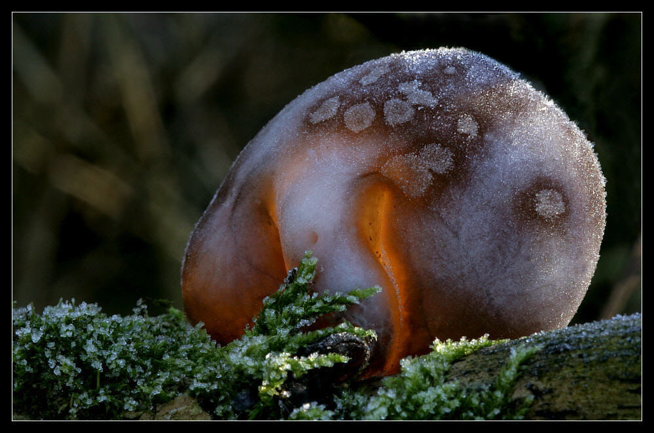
In this image, the depth of the mushroom is roughly 10.5 cm.
Physically, the mushroom is about 5.0 cm in length.
